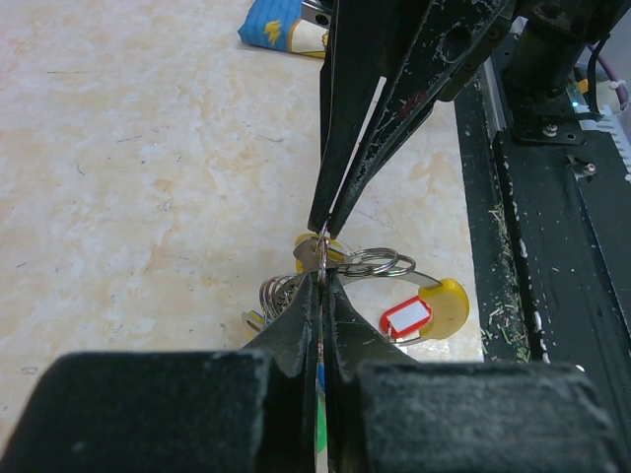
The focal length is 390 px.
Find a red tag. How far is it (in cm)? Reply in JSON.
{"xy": [406, 317], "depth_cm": 28.3}
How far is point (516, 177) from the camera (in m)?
0.36
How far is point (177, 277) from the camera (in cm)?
30.1
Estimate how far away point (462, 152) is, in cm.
40.1
